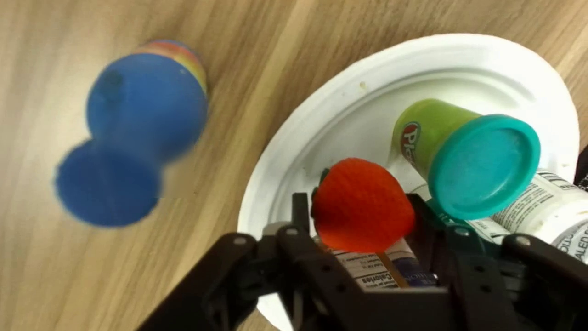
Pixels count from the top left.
How much further from the lens than the spot at (157,124) is the spot at (265,49)?
3.2 inches.
How much further from the lens than the spot at (353,110) is the spot at (385,145)?
1.2 inches.
How much further from the lens than the white plate @ (294,142) is the spot at (107,316)?
1.7 inches.
What's the camera's distance to the spot at (490,162)?
6.0 inches.
What distance is the spot at (242,46) from the camera at?
6.2 inches.
Report the point-to-point distance between the white plate @ (294,142) and the spot at (265,49).
1.8 inches.
